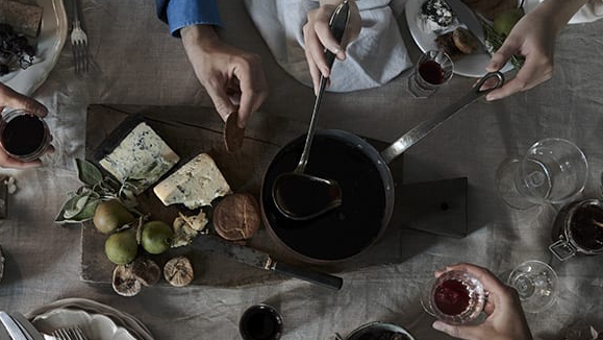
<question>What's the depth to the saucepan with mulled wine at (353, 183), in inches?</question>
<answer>41.8 inches.</answer>
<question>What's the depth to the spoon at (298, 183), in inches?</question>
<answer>41.6 inches.</answer>
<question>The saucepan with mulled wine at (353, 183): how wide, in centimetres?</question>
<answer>16.1 centimetres.</answer>
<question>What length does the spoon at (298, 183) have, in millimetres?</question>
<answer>288 millimetres.</answer>
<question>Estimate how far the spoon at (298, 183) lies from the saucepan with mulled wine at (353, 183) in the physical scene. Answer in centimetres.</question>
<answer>7.3 centimetres.</answer>
